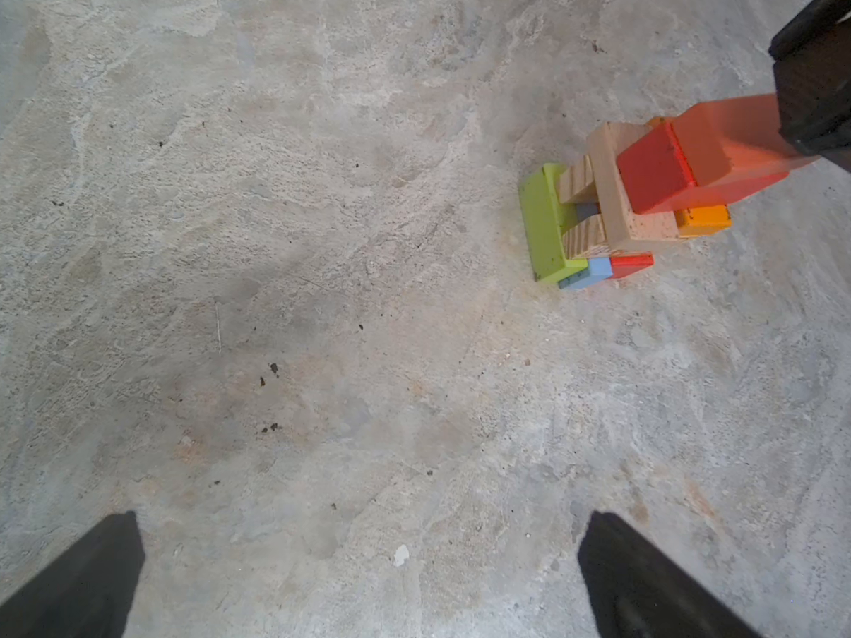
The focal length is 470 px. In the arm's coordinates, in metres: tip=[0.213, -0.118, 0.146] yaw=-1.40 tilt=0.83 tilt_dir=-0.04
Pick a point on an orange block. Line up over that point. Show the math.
Orange block: at (735, 148)
Where the gripper would land: (290, 487)
Gap right in the image ≈ 0.158 m
Gap up in the image ≈ 0.119 m
Image right, in the arm's axes = (cos(yaw), sin(yaw)) = (cos(-1.40), sin(-1.40)) = (0.170, -0.985)
Image up, in the arm's axes = (-sin(yaw), cos(yaw)) = (0.985, 0.170)
Move = gap right · image right + gap up · image up = 0.158 · (0.170, -0.985) + 0.119 · (0.985, 0.170) = (0.144, -0.135) m
Goal = tip + move = (0.213, -0.118) + (0.144, -0.135) = (0.357, -0.253) m
Distance to move = √(0.144² + (-0.135)²) = 0.197 m
Lined up before moving (within 0.02 m)? 0.197 ≥ 0.02, so no
